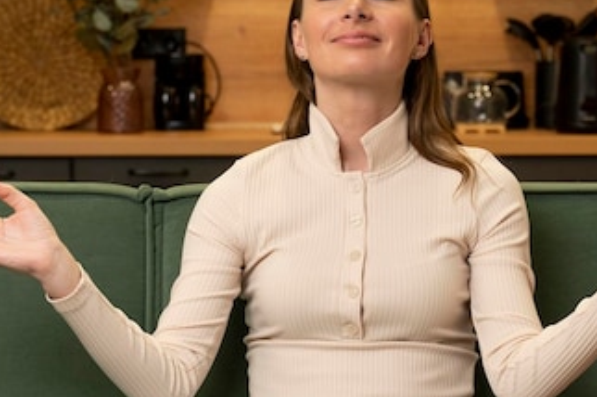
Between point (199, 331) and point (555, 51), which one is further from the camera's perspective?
point (555, 51)

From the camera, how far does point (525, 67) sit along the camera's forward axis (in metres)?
5.25

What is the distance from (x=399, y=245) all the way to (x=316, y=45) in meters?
0.33

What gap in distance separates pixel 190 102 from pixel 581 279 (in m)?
2.77

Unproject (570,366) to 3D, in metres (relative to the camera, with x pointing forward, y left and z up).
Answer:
(2.10, -0.33, -0.20)

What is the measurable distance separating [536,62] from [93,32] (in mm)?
1319

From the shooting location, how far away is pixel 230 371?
2.30 metres

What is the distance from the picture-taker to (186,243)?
2.28 m

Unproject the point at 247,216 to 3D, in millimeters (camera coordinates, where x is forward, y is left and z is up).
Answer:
(2279, 67, -23)

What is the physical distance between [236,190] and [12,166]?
2430 millimetres

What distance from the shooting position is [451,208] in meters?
2.28

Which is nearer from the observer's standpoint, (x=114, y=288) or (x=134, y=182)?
(x=114, y=288)

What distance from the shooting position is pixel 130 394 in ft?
6.99

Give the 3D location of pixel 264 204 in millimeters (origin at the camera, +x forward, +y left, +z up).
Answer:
(2291, 46, -9)

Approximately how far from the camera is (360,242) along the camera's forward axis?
88.3 inches

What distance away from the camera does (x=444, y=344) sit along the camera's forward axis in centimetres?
223

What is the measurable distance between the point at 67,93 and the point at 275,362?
9.76ft

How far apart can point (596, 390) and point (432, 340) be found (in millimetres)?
240

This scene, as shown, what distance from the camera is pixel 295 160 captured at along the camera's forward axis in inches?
93.0

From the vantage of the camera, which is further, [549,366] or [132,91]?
[132,91]

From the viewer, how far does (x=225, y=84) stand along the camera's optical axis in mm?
5215
